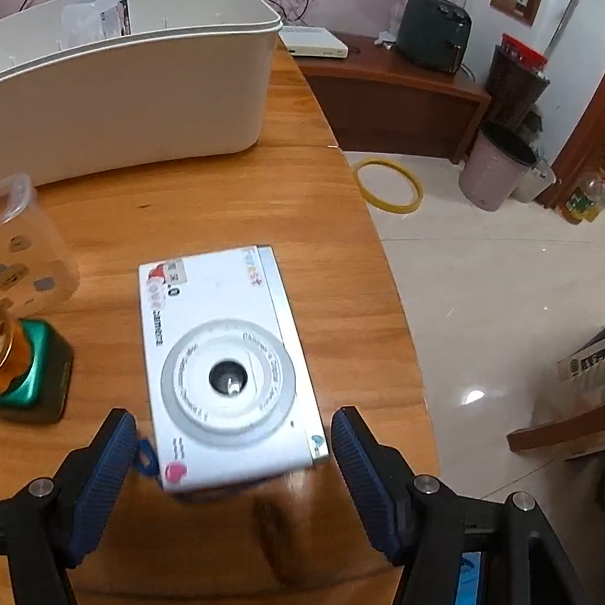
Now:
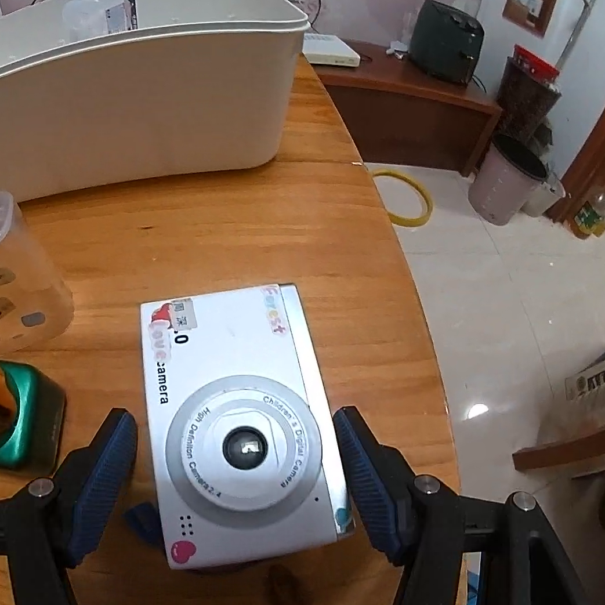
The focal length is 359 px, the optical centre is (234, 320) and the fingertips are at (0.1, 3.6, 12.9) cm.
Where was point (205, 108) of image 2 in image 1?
[192, 101]
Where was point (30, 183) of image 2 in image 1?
[37, 171]
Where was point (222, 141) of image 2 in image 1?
[208, 129]
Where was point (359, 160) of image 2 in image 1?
[334, 144]
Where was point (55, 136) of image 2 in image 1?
[60, 128]
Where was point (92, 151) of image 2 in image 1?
[93, 141]
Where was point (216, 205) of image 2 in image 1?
[205, 185]
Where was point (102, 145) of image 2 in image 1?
[102, 136]
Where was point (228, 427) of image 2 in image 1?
[213, 360]
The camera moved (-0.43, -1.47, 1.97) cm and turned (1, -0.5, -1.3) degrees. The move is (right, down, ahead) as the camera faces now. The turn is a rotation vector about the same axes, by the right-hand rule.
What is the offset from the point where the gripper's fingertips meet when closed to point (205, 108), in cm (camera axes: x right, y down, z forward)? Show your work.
Match in image 1: (192, 101)
Lens distortion: too large to triangulate
Estimated depth: about 13.7 cm
Right of the camera: about -1.3 cm
Down from the camera: about -9.3 cm
Offset = (right, down, depth) - fingertips = (-1.3, -9.3, 13.7) - (0.1, 3.6, 12.9) = (-1.4, -12.9, 0.8) cm
Between the fingers? no
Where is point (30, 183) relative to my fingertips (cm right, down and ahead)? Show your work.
Match in image 1: (37, 171)
Lens distortion: too large to triangulate
Estimated depth: about 15.8 cm
Right of the camera: about -10.8 cm
Down from the camera: about -7.3 cm
Offset = (right, down, depth) - fingertips = (-10.8, -7.3, 15.8) - (0.1, 3.6, 12.9) = (-10.9, -10.9, 2.9) cm
Between the fingers? no
